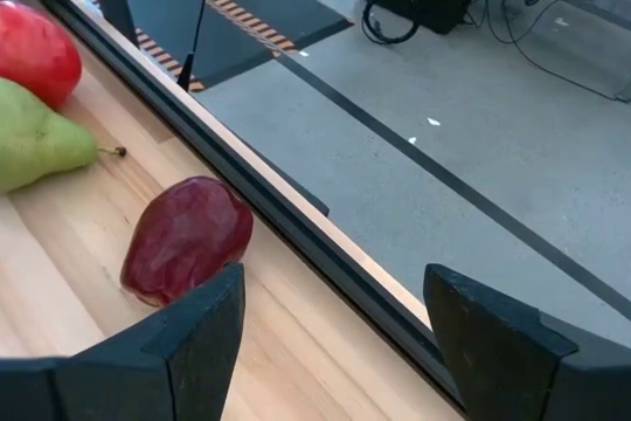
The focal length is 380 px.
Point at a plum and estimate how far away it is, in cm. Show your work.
Pixel: (186, 239)
Endpoints: (120, 275), (242, 201)
Apparent size = √((242 - 120)² + (275 - 201)²) = 143 px
True size ≈ 8.2 cm
Depth = focal length × true size / apparent size = 380 × 8.2 / 143 = 21.8 cm
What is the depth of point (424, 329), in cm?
24.0
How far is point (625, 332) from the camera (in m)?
1.19
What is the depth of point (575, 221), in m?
1.42
